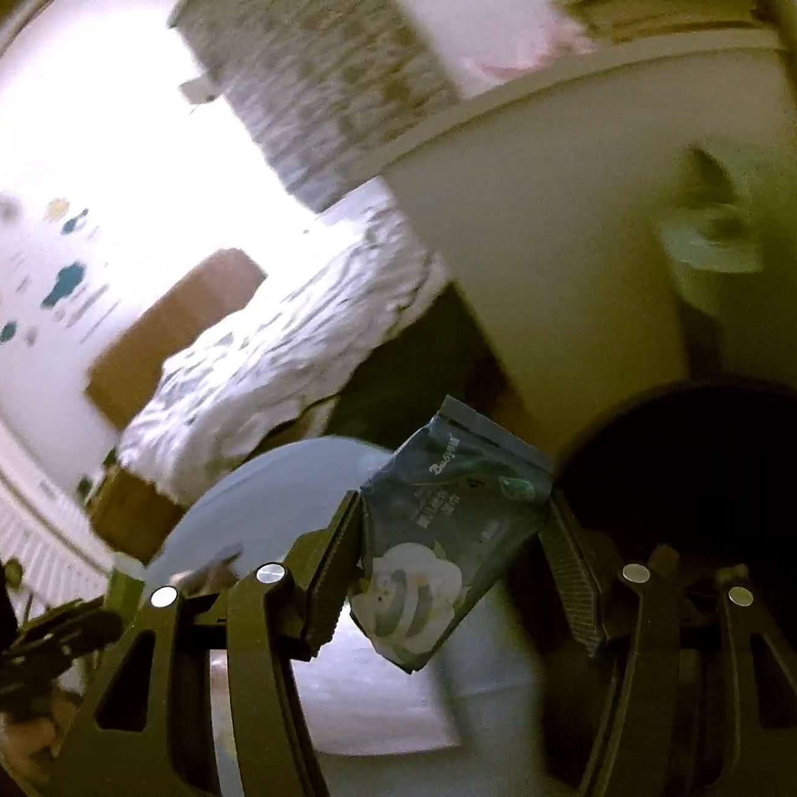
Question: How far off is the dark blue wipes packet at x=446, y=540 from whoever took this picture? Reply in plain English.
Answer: Approximately 10.5 cm.

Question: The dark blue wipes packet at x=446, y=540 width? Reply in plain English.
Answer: Roughly 5.0 cm.

